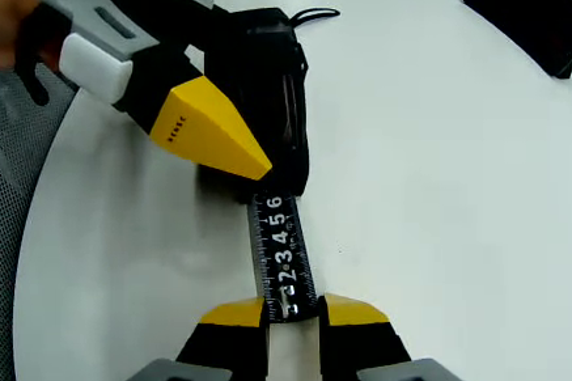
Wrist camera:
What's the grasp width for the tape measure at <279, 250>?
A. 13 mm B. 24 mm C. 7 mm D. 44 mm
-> B. 24 mm
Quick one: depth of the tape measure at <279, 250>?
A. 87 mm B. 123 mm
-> B. 123 mm
